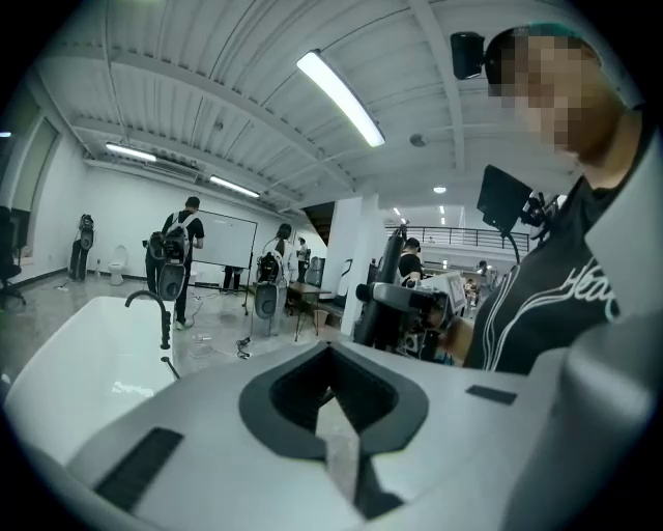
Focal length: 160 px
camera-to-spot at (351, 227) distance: 10.5 feet
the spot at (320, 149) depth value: 6.6 feet
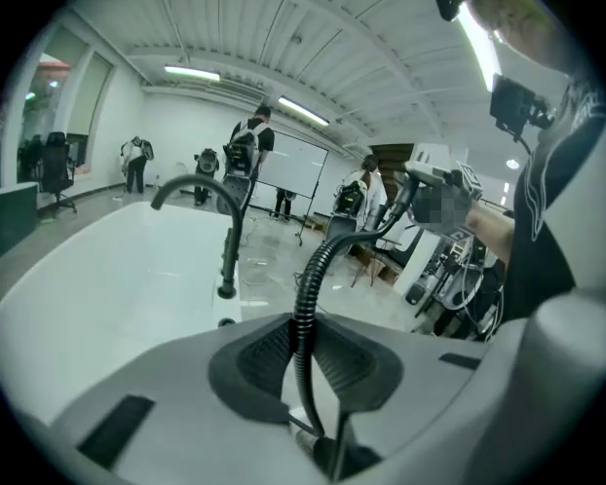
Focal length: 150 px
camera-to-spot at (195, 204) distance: 8.7 feet
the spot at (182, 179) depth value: 0.7 feet
